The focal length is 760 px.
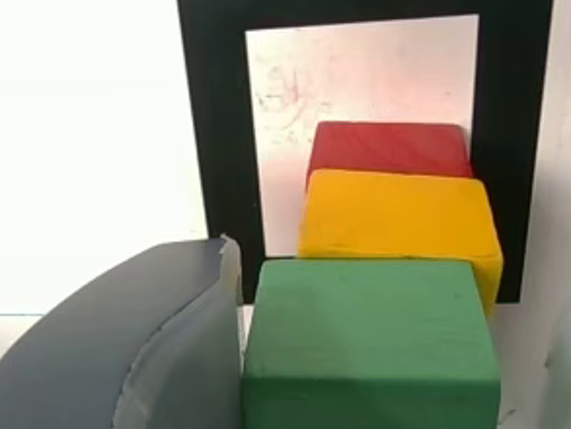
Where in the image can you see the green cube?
(373, 418)

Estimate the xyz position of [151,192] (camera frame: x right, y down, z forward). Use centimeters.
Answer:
(-4.2, -0.7, 23.9)

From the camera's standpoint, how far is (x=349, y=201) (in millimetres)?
178

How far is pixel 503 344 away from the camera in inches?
9.82

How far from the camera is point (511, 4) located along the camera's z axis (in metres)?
0.206

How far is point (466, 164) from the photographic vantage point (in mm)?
205

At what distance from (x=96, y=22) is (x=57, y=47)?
14 millimetres

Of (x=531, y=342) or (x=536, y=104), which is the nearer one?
(x=536, y=104)

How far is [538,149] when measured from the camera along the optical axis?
0.727ft

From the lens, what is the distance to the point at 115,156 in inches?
9.23

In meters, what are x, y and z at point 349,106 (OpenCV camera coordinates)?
(0.018, -0.030, 0.222)

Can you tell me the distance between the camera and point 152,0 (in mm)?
214

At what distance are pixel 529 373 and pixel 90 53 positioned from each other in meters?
0.171

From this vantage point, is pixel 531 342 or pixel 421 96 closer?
pixel 421 96

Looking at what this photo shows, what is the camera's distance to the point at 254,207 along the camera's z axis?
0.237m

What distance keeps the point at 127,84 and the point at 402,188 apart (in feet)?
0.295

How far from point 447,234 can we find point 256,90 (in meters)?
0.080
